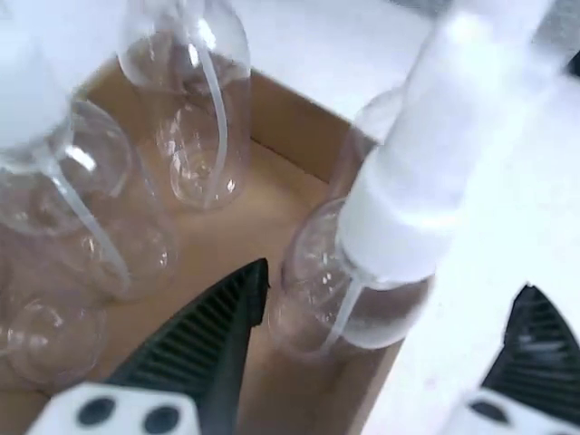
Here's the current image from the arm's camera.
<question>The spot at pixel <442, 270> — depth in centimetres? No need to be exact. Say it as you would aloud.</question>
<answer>Twenty-one centimetres</answer>
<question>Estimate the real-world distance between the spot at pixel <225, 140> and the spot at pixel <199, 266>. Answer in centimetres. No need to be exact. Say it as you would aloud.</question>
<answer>Six centimetres</answer>
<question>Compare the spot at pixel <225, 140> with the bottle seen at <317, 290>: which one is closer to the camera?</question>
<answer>The bottle seen at <317, 290></answer>
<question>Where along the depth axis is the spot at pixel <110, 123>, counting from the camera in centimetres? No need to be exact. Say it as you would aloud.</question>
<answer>Eleven centimetres</answer>
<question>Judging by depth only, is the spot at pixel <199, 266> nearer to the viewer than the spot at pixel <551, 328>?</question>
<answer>No</answer>
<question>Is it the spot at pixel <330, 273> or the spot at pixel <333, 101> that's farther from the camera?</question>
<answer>The spot at pixel <333, 101></answer>
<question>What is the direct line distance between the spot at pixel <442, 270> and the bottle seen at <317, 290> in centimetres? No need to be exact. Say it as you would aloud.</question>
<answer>Thirteen centimetres</answer>
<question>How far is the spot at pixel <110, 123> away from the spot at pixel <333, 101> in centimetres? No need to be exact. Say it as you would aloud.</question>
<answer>Sixteen centimetres</answer>
